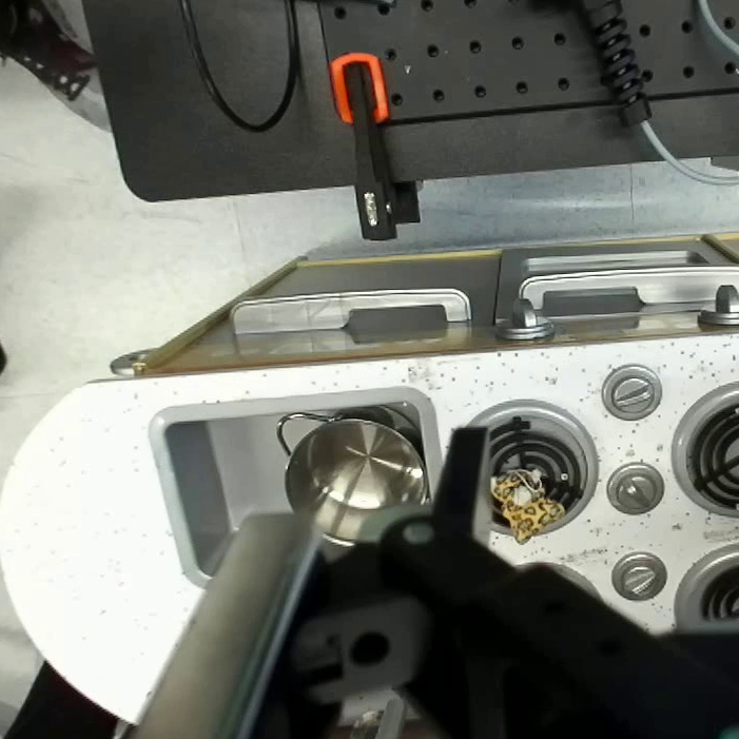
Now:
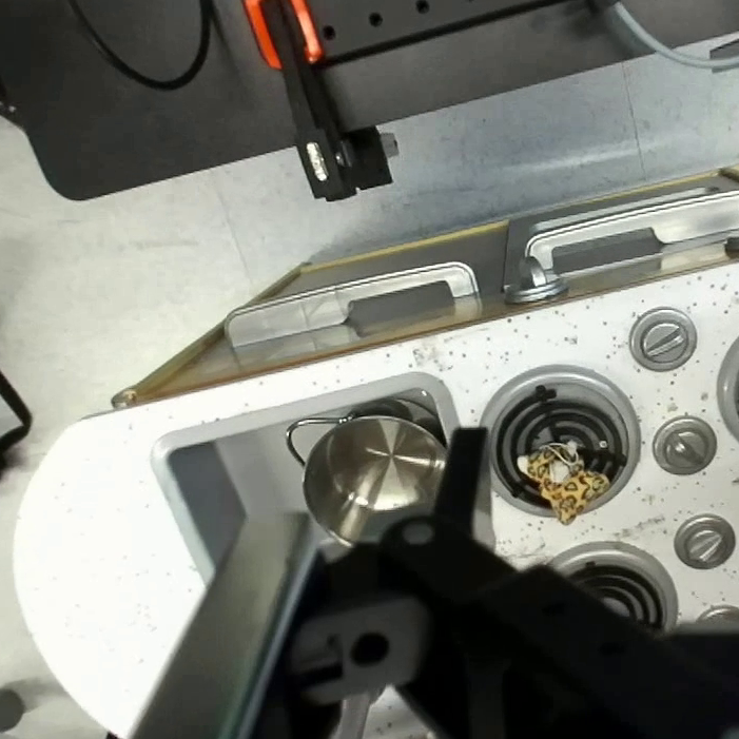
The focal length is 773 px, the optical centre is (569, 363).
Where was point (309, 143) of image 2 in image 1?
[367, 193]
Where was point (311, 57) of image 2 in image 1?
[379, 118]
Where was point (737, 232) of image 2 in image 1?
[710, 305]
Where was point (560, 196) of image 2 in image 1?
[552, 234]
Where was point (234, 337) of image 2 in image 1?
[238, 325]
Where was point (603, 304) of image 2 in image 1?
[585, 353]
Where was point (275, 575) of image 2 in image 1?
on the gripper
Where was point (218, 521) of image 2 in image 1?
[199, 494]
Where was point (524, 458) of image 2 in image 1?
[493, 478]
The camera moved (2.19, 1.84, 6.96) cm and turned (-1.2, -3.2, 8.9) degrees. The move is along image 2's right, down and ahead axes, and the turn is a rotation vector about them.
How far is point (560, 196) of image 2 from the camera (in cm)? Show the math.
Same point in image 1: (552, 234)
Lens distortion: small
Corrected for the turn = (552, 234) rotated by (1.2, 3.2, -8.9) degrees = (574, 218)
Shift in y = 218 - 196 = 22 px
Pixels from centre = 218 - 363 = -145 px
Depth = (focal length · move down - pixels from centre · move ahead) / shift = (773 · 1.84 - (-145) · 6.96) / 22 = (1422.32 - (-1009.2)) / 22 = 2431.52 / 22 = 110.5 cm
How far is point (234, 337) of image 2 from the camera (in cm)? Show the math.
Same point in image 1: (238, 325)
Lens distortion: small
Corrected for the turn = (238, 325) rotated by (1.2, 3.2, -8.9) degrees = (285, 357)
Shift in x = 285 - 234 = 51 px
Pixels from centre = 285 - 569 = -284 px
Depth = (focal length · move right - pixels from centre · move ahead) / shift = (773 · 2.19 - (-284) · 6.96) / 51 = (1692.87 - (-1976.64)) / 51 = 3669.51 / 51 = 72.0 cm
